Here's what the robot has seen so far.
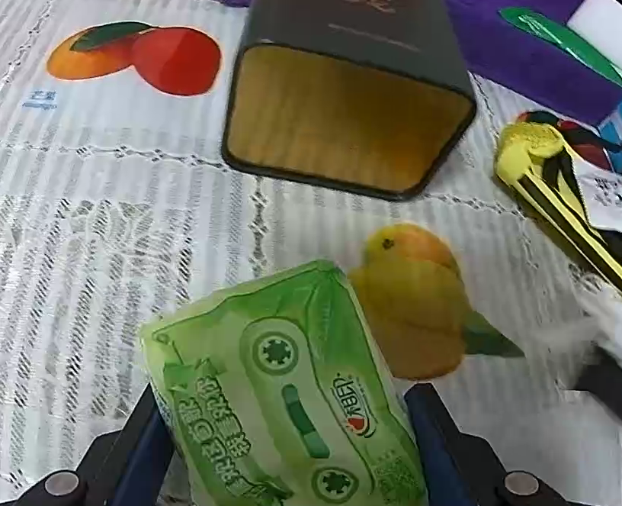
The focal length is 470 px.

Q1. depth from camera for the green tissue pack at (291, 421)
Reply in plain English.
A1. Somewhere near 4 inches.

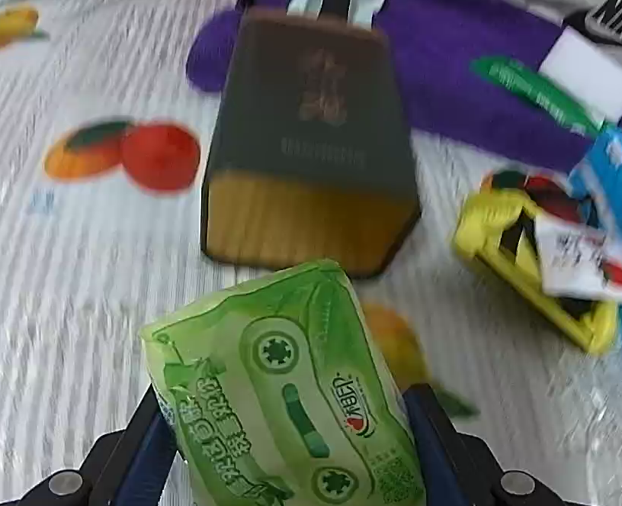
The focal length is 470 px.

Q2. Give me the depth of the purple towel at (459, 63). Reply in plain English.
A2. Its depth is about 14 inches.

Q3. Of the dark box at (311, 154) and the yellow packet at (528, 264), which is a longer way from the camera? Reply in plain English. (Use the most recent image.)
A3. The yellow packet, I'd say.

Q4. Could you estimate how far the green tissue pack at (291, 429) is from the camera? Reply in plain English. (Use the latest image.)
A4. About 4 inches.

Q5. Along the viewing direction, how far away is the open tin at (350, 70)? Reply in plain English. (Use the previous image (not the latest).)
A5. The open tin at (350, 70) sits about 5 inches away.

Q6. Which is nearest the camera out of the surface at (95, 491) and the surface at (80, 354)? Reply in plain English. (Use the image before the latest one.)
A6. It's the surface at (95, 491).

